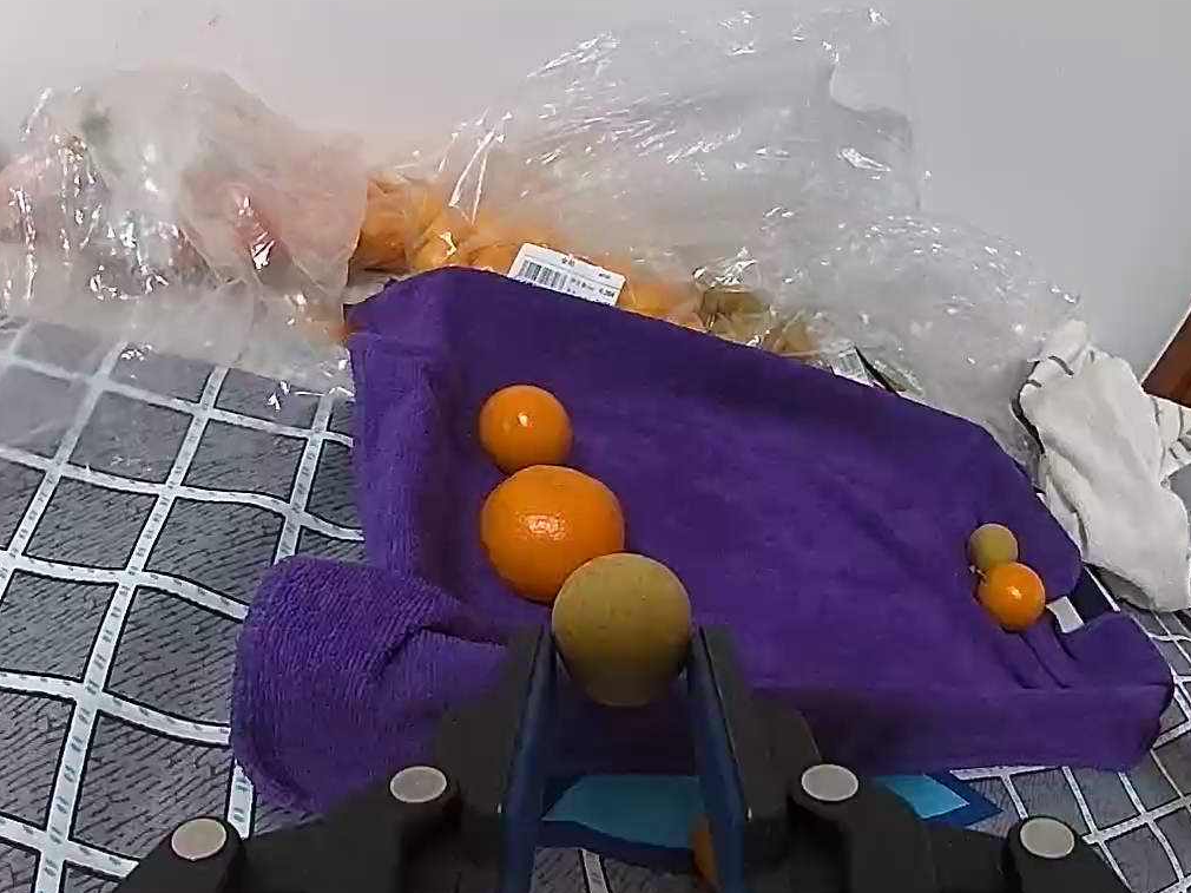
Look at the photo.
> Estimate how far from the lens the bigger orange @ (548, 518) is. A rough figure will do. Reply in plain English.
Looking through the camera, the bigger orange @ (548, 518) is about 20 centimetres away.
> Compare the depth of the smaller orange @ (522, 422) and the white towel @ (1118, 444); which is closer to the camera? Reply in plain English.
Checking the smaller orange @ (522, 422) against the white towel @ (1118, 444), the one with less depth is the smaller orange.
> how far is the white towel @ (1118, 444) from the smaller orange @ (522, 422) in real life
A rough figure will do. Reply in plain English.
From the smaller orange @ (522, 422) to the white towel @ (1118, 444) it is 39 centimetres.
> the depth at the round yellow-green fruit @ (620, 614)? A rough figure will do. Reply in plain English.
The estimated depth of the round yellow-green fruit @ (620, 614) from the camera is 11 centimetres.
